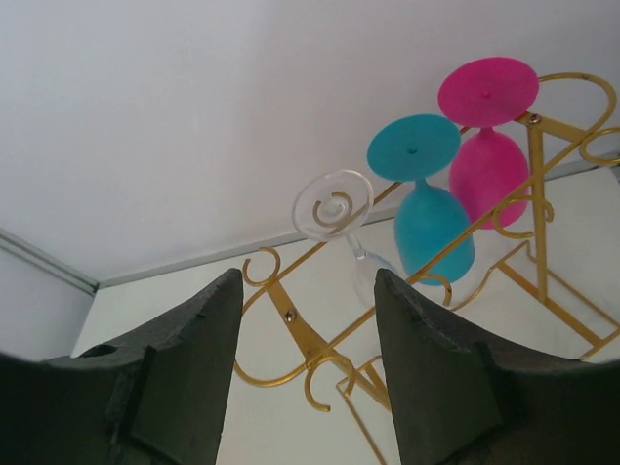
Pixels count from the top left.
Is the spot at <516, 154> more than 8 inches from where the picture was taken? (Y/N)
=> Y
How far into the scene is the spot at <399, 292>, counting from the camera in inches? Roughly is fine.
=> about 4 inches
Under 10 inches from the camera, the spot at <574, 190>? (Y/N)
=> N
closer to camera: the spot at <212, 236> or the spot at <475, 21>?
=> the spot at <475, 21>
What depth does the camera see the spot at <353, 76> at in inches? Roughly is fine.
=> about 20 inches
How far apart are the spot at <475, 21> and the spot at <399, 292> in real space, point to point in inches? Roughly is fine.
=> about 18 inches
